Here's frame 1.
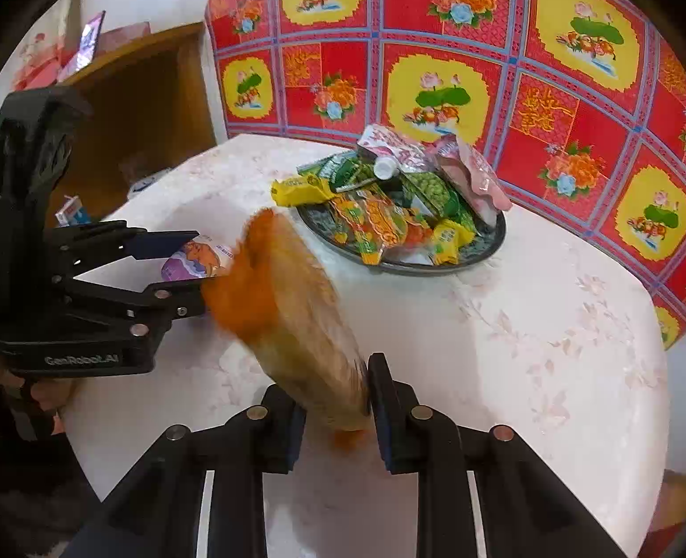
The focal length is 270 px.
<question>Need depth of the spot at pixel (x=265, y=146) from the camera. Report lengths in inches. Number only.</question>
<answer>13.0</answer>
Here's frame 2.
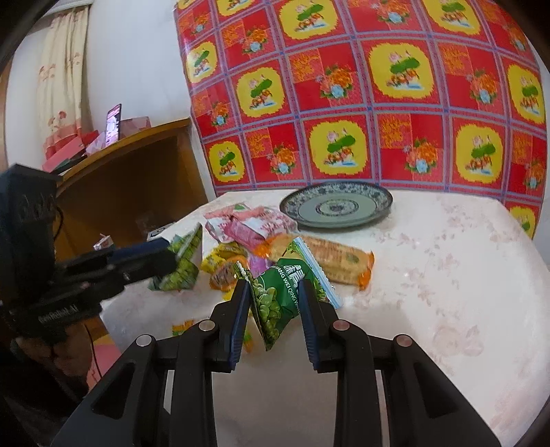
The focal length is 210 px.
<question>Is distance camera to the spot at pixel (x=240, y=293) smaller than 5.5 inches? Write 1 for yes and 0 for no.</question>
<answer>1</answer>
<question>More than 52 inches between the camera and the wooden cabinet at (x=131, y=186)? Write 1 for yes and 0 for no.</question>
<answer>0</answer>
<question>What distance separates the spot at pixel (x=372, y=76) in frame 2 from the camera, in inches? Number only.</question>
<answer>10.5</answer>
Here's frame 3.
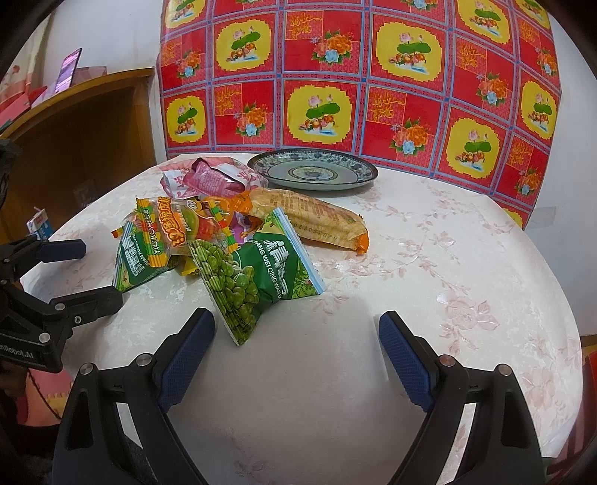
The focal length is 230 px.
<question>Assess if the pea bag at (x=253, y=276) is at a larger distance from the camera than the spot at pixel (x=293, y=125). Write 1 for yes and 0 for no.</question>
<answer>0</answer>
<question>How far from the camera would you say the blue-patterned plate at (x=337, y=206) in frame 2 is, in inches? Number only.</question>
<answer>12.5</answer>
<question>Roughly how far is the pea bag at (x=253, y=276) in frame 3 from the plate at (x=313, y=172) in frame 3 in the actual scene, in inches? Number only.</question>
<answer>9.2</answer>
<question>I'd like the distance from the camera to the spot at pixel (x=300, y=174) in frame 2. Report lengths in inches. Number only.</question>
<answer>17.5</answer>
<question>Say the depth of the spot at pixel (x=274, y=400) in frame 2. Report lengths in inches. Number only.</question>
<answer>3.9</answer>
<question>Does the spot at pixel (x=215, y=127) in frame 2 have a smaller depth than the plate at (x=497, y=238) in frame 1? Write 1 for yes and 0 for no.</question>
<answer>0</answer>
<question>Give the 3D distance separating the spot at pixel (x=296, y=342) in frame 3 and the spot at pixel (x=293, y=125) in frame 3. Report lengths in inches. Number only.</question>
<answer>14.8</answer>
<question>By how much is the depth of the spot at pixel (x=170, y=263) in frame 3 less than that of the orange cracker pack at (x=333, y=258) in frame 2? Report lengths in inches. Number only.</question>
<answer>1.4</answer>
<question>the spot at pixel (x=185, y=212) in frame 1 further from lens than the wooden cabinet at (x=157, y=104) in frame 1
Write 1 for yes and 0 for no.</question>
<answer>0</answer>
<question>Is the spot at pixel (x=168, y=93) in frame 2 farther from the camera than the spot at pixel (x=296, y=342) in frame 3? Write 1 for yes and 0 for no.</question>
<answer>1</answer>
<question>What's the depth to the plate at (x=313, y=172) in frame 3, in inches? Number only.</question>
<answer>12.0</answer>
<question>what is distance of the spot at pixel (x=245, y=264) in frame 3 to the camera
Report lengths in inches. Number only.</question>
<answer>4.3</answer>
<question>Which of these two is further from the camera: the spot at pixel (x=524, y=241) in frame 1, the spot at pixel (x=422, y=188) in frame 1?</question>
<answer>spot at pixel (x=524, y=241) in frame 1</answer>
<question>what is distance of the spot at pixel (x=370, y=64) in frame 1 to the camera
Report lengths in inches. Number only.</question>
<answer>9.3</answer>
